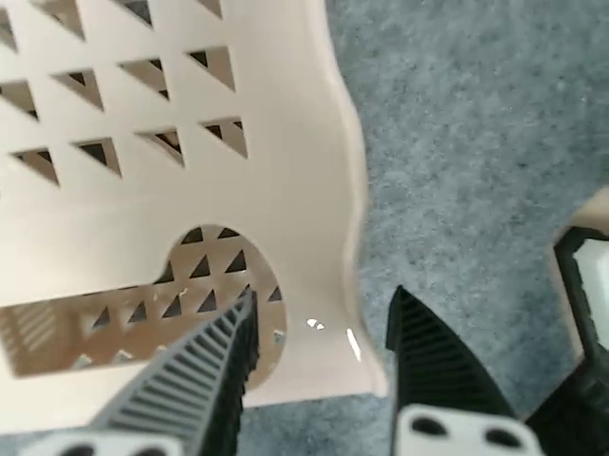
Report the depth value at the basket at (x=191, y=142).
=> roughly 0.101 meters
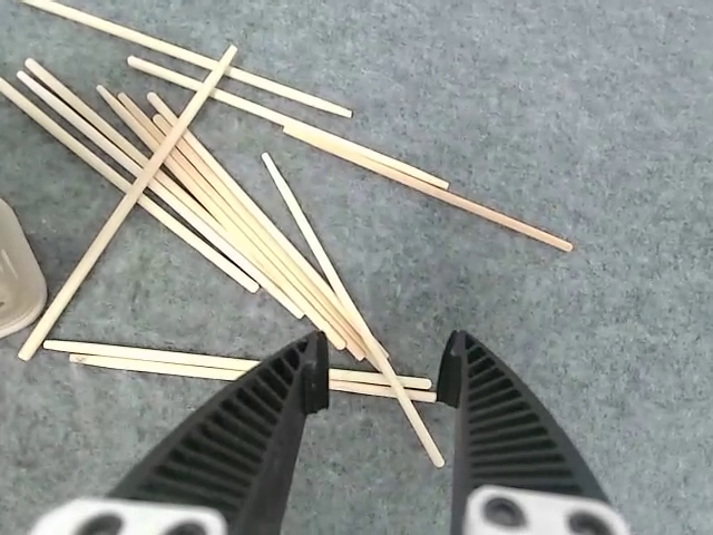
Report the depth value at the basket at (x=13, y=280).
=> roughly 0.240 meters
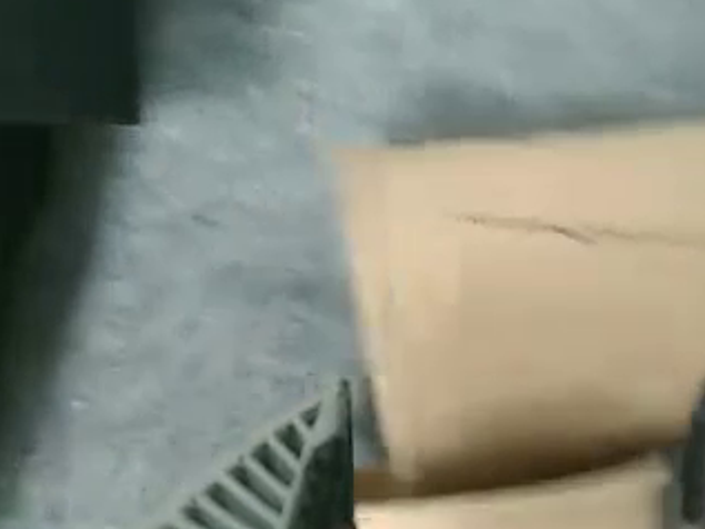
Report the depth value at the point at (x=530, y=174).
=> roughly 0.179 meters
